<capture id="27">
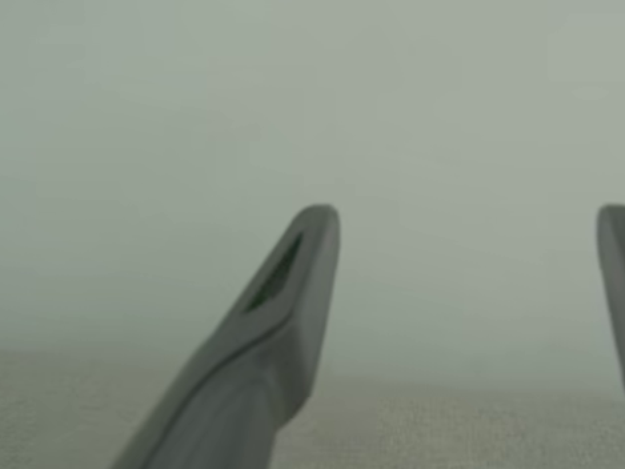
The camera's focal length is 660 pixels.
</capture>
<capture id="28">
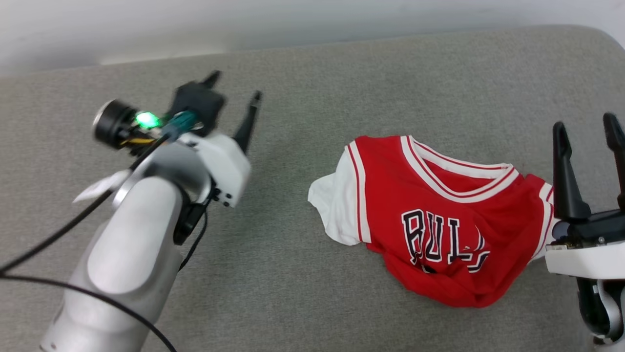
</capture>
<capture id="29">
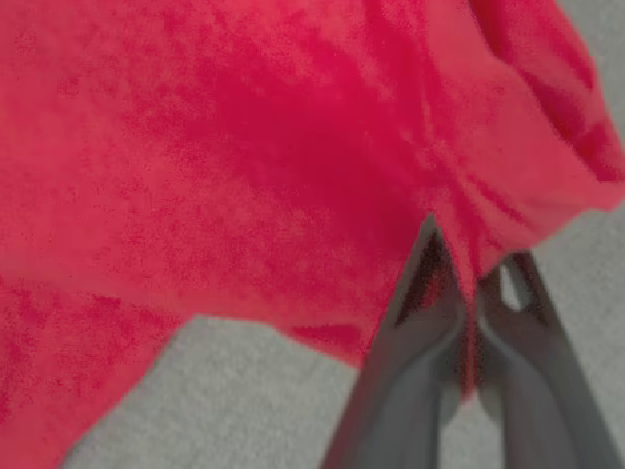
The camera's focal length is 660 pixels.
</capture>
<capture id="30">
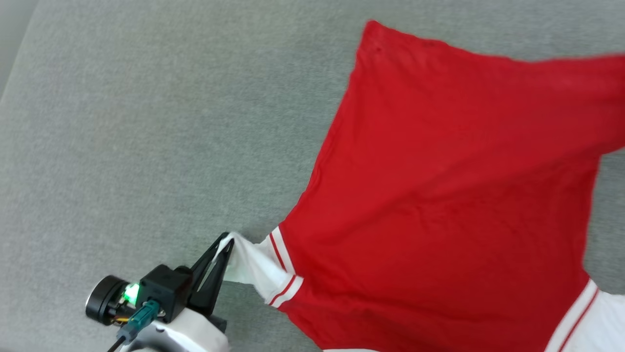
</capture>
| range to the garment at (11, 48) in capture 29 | 18.0 centimetres |
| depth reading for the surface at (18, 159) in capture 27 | 70.6 centimetres |
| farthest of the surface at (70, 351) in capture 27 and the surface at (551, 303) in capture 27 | The surface at (70, 351) in capture 27 |
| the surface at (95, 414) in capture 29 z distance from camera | 20.8 centimetres |
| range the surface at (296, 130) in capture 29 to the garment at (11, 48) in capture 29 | 7.4 centimetres |
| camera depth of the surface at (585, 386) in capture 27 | 59.8 centimetres |
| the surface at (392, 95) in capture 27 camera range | 56.6 centimetres |
